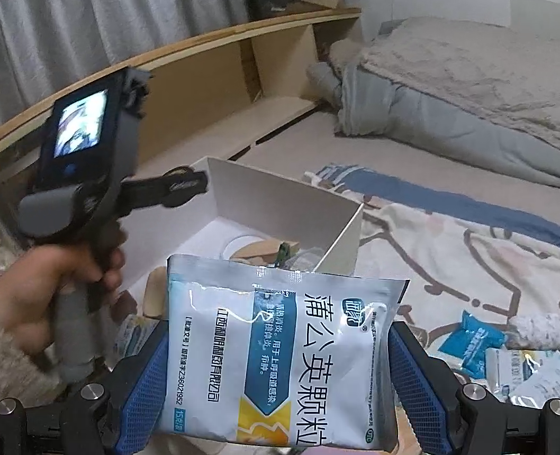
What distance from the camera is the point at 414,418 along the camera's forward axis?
77mm

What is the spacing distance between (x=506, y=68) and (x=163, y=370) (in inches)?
34.88

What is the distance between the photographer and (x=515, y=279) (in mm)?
357

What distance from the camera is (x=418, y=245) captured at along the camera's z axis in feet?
1.465

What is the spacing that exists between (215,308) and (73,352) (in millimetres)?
135

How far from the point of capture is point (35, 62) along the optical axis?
556mm

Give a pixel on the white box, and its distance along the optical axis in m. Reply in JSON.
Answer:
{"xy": [281, 194], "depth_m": 0.445}

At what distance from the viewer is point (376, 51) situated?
28.27 inches

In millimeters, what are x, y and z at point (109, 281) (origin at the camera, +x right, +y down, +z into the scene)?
(-118, 36, 203)

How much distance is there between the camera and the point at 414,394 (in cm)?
7.9

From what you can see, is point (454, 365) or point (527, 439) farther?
point (454, 365)

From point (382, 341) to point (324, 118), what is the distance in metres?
0.886

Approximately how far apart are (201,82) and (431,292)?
85.6 cm

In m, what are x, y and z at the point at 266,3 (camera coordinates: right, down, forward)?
(-0.050, -0.812, 0.983)

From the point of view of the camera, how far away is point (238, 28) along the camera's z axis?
2.134 ft

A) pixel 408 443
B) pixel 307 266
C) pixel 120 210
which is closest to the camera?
pixel 120 210

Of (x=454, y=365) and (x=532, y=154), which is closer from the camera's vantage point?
(x=454, y=365)

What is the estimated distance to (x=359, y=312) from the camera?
0.108 meters
